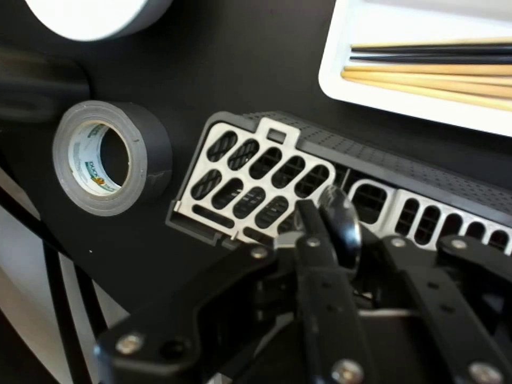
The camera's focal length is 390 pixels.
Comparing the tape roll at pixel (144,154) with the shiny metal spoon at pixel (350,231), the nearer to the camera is the shiny metal spoon.
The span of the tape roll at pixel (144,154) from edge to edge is 5.0 inches.
